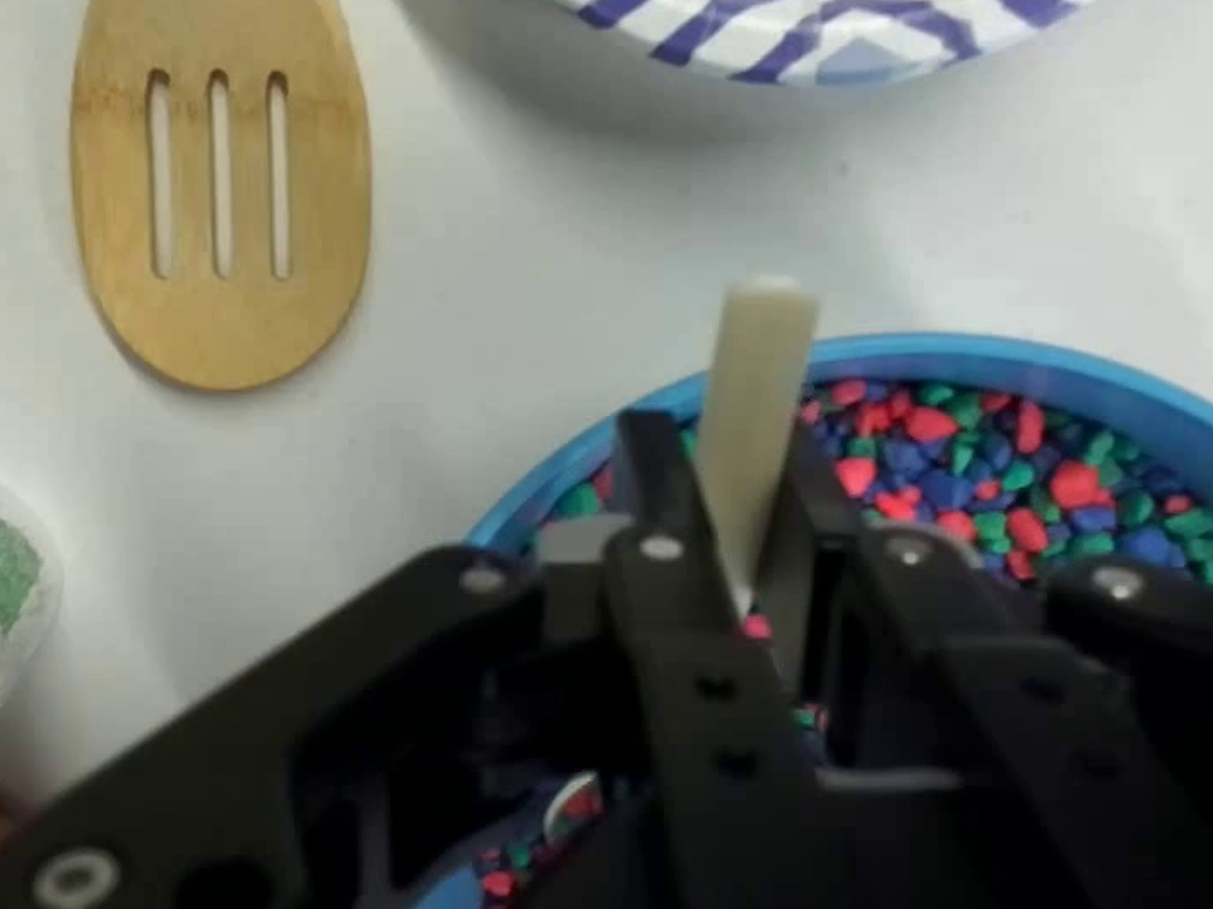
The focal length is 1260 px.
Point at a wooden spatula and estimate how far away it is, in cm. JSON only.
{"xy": [218, 35], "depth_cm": 24.3}
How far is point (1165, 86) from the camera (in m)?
0.236
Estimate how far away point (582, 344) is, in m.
0.257
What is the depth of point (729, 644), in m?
0.103
